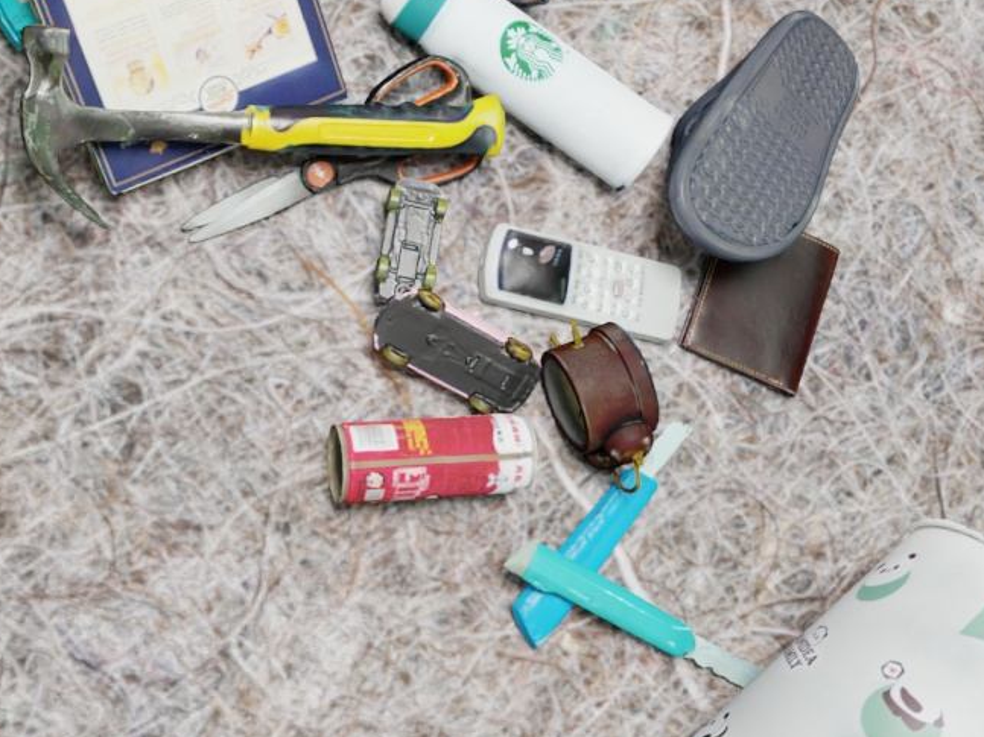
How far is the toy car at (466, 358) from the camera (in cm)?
95.3
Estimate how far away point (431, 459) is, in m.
0.90
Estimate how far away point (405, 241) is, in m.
0.95
